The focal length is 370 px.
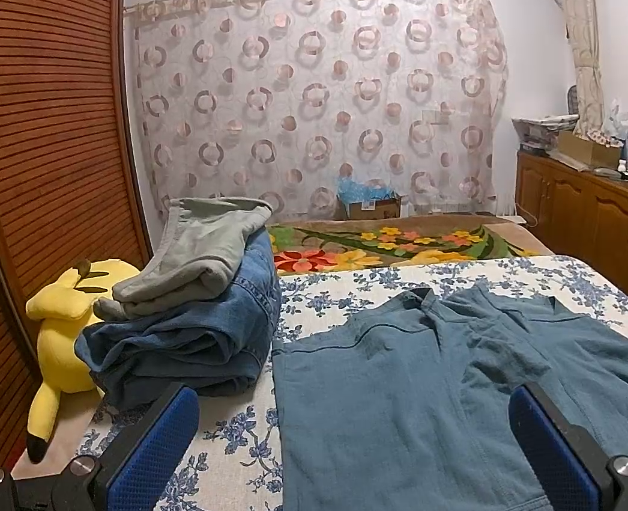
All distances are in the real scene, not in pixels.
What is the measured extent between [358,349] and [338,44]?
1.960 metres

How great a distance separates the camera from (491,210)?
2126 mm

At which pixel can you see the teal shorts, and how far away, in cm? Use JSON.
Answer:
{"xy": [421, 416], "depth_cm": 26.5}

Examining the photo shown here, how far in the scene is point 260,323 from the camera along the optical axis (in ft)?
1.045

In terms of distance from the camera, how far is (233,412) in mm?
299

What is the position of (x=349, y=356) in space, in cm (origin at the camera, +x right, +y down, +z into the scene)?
(3.3, 9.8, 35.1)

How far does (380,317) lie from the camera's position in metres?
0.390

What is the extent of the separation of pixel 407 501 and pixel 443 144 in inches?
83.21

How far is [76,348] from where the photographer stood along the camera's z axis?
281mm

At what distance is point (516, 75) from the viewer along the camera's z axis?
1.845m

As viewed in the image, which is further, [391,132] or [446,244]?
[391,132]

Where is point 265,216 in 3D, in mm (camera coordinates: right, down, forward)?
(-58, -46, 432)

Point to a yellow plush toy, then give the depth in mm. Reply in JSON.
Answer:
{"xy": [61, 338], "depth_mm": 543}

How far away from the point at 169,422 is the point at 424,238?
1.335 meters

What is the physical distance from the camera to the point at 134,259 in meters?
1.218

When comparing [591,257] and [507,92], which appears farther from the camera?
[507,92]

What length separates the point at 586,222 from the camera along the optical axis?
1433mm

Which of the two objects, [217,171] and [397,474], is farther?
[217,171]

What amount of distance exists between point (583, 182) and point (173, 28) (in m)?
2.371
